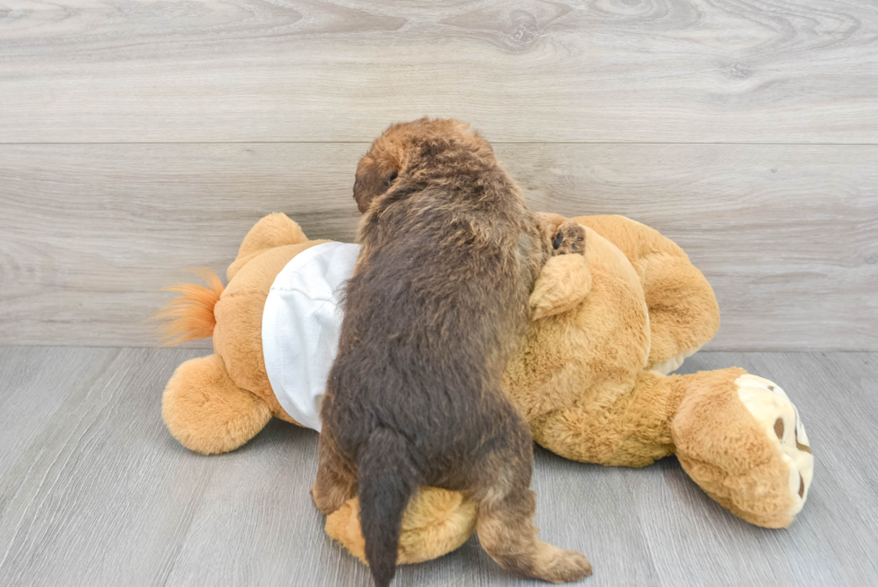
Prompt: For a two-finger grasp, how wide is the teddy bear, in centimeters? Round it.
Response: 30

Prompt: Before I go further, how long is the teddy bear, in centimeters? Round it.
Response: 54

